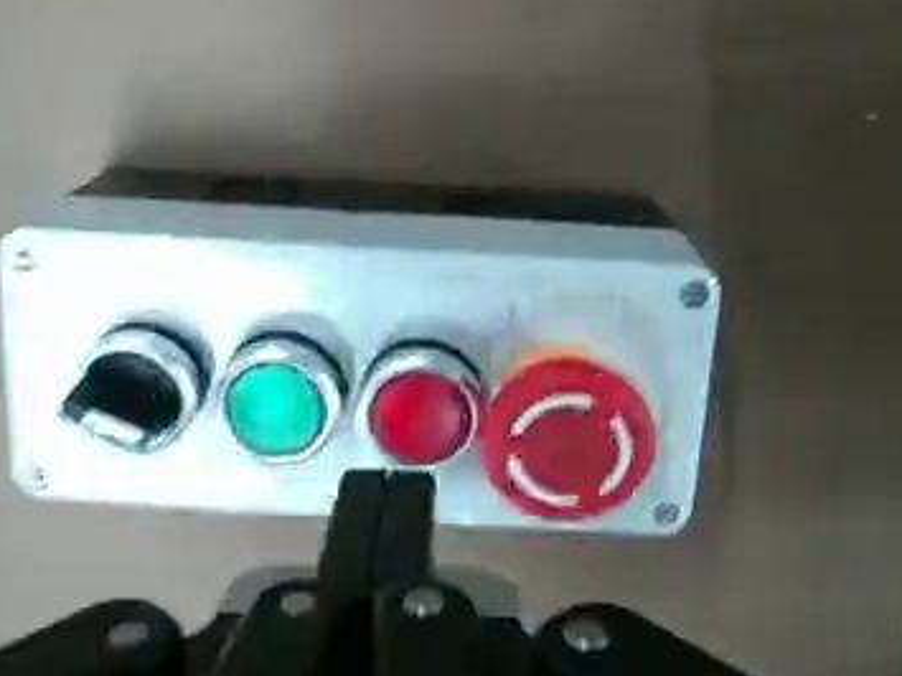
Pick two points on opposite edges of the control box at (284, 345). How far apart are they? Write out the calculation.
Physical size ≈ 16.8 cm
Opposite edges: (4, 330), (709, 370)
Size in the image = sqrt((709 - 4)^2 + (370 - 330)^2) = 706 px
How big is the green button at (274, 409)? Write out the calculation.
Physical size ≈ 2.2 cm
Opposite edges: (250, 372), (302, 451)
Size in the image = sqrt((302 - 250)^2 + (451 - 372)^2) = 95 px
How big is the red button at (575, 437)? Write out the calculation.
Physical size ≈ 3.8 cm
Opposite edges: (481, 437), (654, 437)
Size in the image = 654 - 481 = 173 px
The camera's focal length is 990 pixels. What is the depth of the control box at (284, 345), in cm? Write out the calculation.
Distance = focal length * physical size / size in the image = 990 * 16.8 / 706 = 23.6 cm
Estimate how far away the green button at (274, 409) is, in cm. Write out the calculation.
Distance = focal length * physical size / size in the image = 990 * 2.2 / 95 = 22.9 cm
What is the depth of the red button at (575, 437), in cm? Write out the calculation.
Distance = focal length * physical size / size in the image = 990 * 3.8 / 173 = 21.7 cm
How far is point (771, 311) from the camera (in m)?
0.30
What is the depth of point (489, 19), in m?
0.28
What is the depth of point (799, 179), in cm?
29.0
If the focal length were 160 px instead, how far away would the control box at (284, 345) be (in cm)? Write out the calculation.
Distance = focal length * physical size / size in the image = 160 * 16.8 / 706 = 3.8 cm
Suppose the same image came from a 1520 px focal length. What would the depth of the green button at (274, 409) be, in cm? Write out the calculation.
Distance = focal length * physical size / size in the image = 1520 * 2.2 / 95 = 35.2 cm
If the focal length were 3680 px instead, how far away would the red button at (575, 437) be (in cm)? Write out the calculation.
Distance = focal length * physical size / size in the image = 3680 * 3.8 / 173 = 80.8 cm
